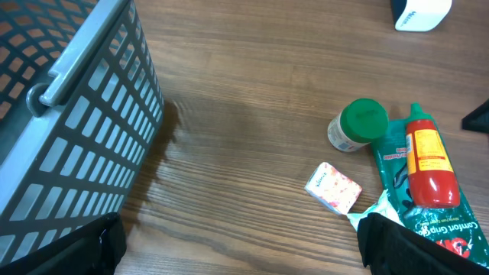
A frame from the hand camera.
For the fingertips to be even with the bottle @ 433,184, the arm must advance 229mm.
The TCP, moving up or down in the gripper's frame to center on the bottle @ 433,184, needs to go 152mm down.
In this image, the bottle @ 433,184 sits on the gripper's right.
